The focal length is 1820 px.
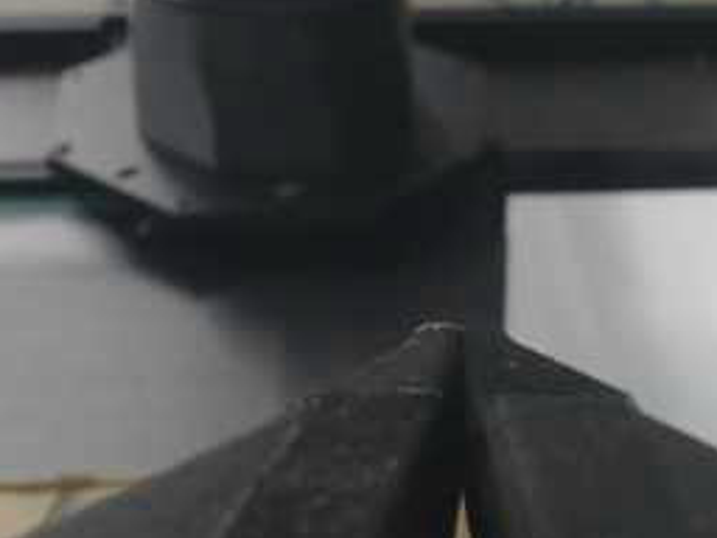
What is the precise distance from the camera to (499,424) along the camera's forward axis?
12.3 centimetres

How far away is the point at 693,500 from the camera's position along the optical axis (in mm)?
104

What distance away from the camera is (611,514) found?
0.102 meters

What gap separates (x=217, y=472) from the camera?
112 millimetres

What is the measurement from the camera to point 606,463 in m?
0.112
